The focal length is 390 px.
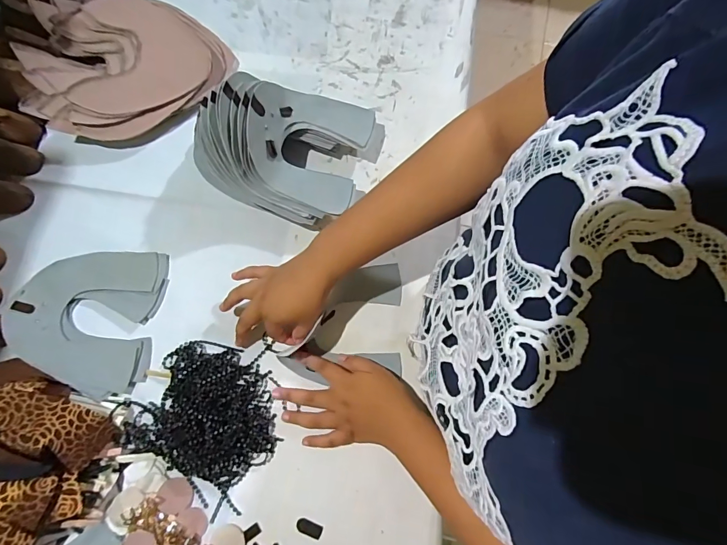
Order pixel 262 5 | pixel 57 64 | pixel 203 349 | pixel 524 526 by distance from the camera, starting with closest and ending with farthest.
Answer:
pixel 524 526 < pixel 203 349 < pixel 57 64 < pixel 262 5

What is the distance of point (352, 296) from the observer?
0.472m

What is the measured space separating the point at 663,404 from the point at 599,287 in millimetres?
50

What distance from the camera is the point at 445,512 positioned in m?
0.345

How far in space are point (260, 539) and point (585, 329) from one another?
1.347 ft

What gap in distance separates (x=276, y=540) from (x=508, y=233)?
0.406 meters

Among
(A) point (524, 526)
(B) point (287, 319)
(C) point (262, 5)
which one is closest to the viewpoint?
(A) point (524, 526)

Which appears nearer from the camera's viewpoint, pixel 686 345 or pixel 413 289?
pixel 686 345

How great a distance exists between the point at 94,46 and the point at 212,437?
1.758 ft

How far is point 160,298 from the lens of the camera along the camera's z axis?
0.482 m

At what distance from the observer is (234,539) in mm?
410

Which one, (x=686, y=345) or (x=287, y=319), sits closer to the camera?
(x=686, y=345)

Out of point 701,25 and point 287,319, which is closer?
point 701,25

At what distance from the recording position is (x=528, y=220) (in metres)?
0.193

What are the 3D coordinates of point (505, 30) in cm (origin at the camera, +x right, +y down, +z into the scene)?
(54.1, -92.2, 147.6)

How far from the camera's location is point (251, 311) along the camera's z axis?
41.6cm

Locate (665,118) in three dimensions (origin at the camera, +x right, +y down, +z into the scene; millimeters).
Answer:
(119, -61, 153)

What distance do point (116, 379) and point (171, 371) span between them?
0.067m

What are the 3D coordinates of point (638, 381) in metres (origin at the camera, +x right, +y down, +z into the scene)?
(0.100, 0.040, 0.141)

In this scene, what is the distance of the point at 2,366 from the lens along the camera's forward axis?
43.2cm

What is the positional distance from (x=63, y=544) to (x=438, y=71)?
71.5cm

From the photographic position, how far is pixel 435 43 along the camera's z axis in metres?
0.570

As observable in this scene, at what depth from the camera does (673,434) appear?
0.425ft
